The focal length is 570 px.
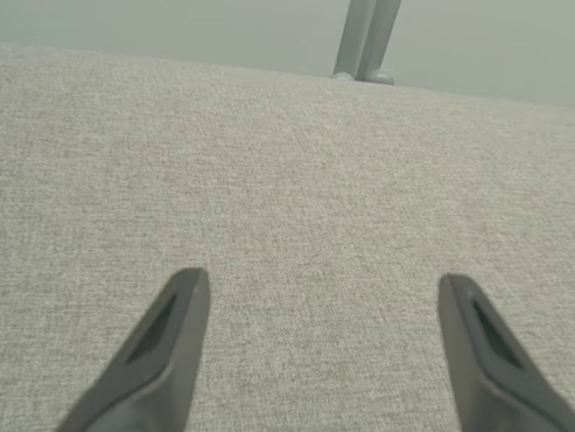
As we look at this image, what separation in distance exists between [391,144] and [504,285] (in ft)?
0.354

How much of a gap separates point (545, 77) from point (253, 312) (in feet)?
2.348

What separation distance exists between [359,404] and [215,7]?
542 mm

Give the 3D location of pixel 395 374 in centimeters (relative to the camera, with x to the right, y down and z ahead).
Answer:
(3.5, 5.1, 18.0)

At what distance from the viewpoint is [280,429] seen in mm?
158

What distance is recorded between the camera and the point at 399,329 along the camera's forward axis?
0.641 ft

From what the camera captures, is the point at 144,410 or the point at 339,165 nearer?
the point at 144,410

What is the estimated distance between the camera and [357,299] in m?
0.203

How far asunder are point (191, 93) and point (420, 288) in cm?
17.0

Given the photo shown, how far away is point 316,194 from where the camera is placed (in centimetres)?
25.0

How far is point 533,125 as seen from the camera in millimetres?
377

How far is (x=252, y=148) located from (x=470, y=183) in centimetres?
11.0

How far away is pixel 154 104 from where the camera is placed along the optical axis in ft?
0.960

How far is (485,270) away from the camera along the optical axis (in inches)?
9.02

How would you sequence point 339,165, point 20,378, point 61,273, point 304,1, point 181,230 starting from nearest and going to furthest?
point 20,378 → point 61,273 → point 181,230 → point 339,165 → point 304,1

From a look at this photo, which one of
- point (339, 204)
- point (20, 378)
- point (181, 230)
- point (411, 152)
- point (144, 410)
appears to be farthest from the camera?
point (411, 152)

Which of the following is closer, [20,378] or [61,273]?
[20,378]

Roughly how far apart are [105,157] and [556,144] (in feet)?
0.888

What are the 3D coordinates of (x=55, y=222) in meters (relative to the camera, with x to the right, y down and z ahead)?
(-0.083, 0.002, 0.206)

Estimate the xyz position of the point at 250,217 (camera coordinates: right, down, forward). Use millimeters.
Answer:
(-15, 1, 228)

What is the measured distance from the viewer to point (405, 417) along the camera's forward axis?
0.168 meters

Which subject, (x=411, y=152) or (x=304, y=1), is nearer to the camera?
(x=411, y=152)

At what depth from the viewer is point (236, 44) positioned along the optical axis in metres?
0.651
